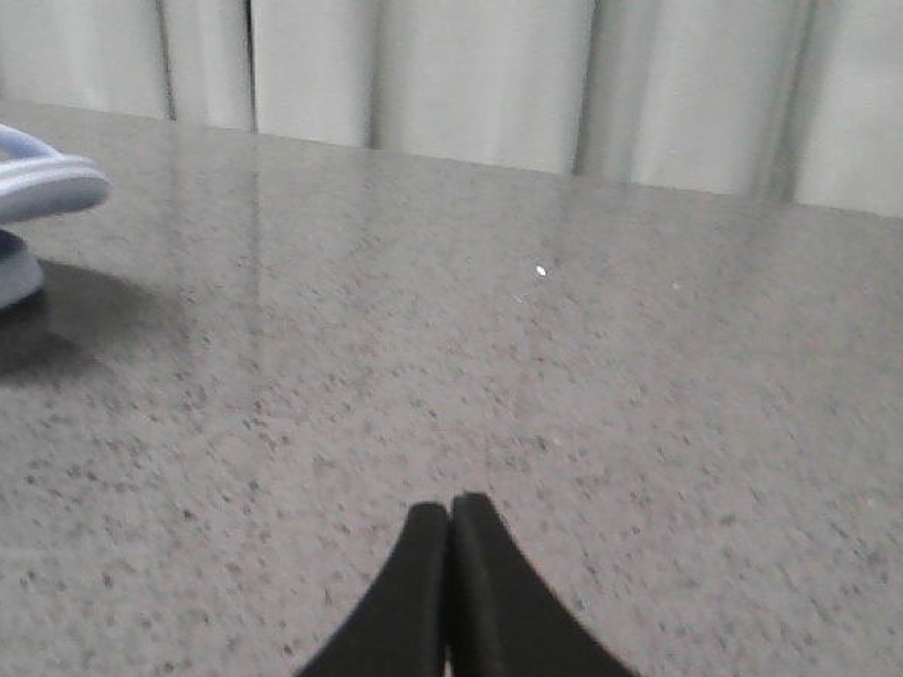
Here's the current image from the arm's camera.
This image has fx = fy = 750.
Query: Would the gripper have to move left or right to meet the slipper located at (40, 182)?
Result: Left.
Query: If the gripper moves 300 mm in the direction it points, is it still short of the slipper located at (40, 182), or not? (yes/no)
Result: No.
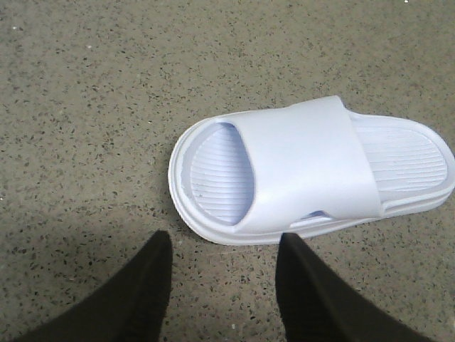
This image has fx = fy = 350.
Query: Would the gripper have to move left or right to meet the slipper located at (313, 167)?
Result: Right.
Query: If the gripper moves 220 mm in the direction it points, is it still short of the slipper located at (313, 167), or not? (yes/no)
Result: No.
